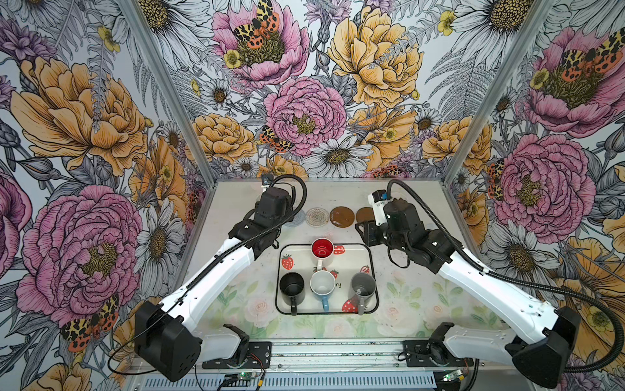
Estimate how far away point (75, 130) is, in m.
0.578
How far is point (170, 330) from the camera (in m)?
0.389
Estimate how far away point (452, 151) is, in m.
1.166
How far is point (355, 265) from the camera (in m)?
0.938
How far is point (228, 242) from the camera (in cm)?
52.3
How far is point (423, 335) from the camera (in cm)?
79.0
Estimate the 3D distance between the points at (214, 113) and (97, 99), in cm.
41.4
